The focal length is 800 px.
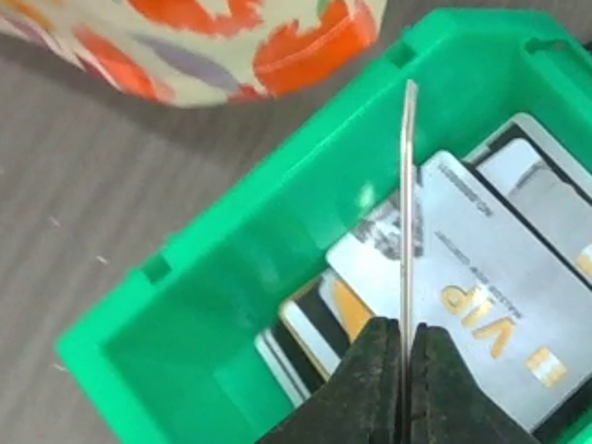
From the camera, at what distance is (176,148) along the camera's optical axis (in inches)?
12.72

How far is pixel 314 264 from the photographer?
266mm

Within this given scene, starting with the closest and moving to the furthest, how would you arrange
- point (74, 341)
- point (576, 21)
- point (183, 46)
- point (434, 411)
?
1. point (434, 411)
2. point (183, 46)
3. point (74, 341)
4. point (576, 21)

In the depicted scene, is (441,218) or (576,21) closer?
(441,218)

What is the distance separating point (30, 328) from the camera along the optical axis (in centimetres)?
31.9

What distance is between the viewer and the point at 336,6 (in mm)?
201

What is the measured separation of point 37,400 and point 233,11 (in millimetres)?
183

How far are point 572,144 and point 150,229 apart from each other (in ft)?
0.53

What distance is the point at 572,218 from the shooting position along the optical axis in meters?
0.24

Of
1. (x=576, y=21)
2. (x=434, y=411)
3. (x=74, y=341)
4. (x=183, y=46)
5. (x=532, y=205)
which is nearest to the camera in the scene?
(x=434, y=411)

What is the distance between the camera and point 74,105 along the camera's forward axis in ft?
1.12

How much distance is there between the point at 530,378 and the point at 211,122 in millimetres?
161

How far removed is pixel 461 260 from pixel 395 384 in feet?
0.48

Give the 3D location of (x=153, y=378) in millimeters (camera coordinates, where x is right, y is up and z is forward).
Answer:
(-40, -46, 240)

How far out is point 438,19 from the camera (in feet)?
0.72

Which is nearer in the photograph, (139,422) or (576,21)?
(139,422)

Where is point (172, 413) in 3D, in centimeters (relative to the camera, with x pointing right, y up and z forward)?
(-3.4, -5.5, 23.2)

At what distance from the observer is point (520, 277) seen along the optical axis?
0.24m

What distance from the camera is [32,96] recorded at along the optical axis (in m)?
0.35

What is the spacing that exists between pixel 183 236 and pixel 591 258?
0.402 feet

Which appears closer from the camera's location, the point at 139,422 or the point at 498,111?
the point at 139,422

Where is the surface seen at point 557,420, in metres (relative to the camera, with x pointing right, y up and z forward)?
(0.078, -0.059, 0.226)

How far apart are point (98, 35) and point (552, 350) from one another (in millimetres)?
156
